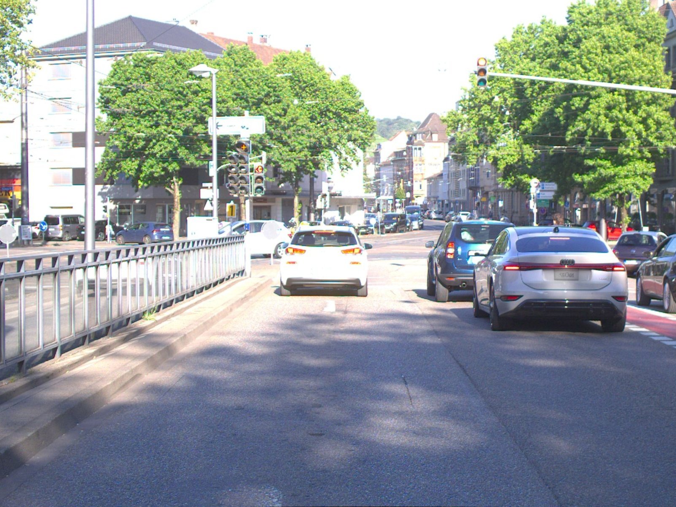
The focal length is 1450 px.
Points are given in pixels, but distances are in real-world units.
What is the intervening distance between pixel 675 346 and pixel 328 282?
38.6 feet

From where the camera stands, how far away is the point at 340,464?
9.12 m

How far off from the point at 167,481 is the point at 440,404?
4198 millimetres

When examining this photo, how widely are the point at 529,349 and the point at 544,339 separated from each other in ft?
4.58

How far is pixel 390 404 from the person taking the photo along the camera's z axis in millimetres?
12227

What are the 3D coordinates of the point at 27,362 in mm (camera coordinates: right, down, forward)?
(-2544, 891, 11917)

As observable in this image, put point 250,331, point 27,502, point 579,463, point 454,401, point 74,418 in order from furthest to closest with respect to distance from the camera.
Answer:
point 250,331, point 454,401, point 74,418, point 579,463, point 27,502

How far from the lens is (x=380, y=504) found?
7.99 m

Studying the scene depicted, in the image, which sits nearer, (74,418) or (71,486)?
(71,486)

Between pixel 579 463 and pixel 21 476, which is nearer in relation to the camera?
pixel 21 476

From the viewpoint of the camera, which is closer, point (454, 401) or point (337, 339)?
point (454, 401)

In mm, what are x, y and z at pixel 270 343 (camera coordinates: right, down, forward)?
(-831, 1108, 17900)

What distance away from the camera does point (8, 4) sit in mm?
66019

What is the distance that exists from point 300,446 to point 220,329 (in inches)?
404

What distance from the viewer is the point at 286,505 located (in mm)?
7827

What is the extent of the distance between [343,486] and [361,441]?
5.87ft

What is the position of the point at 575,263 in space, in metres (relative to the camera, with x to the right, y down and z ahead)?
(3.22, 0.14, 19.56)

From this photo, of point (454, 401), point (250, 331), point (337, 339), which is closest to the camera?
point (454, 401)

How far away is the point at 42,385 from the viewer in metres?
11.7

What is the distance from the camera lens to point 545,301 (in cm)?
1954

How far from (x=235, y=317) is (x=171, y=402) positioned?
34.0 feet

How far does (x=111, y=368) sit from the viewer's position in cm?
1370

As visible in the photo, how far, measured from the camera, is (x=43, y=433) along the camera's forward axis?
374 inches
